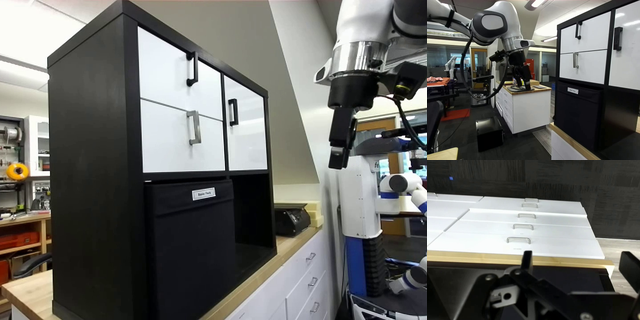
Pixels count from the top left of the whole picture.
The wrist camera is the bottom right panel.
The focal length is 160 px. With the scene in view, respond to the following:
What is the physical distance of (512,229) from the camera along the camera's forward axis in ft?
2.989

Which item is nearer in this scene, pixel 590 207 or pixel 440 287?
pixel 440 287

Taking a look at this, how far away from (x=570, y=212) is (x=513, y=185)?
2.082 feet

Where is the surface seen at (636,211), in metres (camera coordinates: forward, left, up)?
(1.468, -0.970, 0.274)

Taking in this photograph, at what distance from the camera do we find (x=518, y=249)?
29.33 inches

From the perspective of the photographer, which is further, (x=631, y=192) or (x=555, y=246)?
(x=631, y=192)

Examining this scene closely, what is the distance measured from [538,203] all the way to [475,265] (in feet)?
2.515

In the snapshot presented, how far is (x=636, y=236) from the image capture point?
1.607 m

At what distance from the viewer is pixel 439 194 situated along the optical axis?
143.3 cm

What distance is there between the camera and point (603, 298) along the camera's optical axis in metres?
0.090

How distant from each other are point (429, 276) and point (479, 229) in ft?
1.038

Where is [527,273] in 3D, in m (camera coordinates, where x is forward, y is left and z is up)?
(0.116, 0.004, -0.024)

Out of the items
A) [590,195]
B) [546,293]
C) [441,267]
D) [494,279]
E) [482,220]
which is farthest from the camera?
[590,195]

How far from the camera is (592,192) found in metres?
1.423

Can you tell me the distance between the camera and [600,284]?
572 mm

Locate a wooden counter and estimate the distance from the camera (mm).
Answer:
(558, 260), 683 mm

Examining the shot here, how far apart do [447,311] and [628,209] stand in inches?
62.74

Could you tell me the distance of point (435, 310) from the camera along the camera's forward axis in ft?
2.490
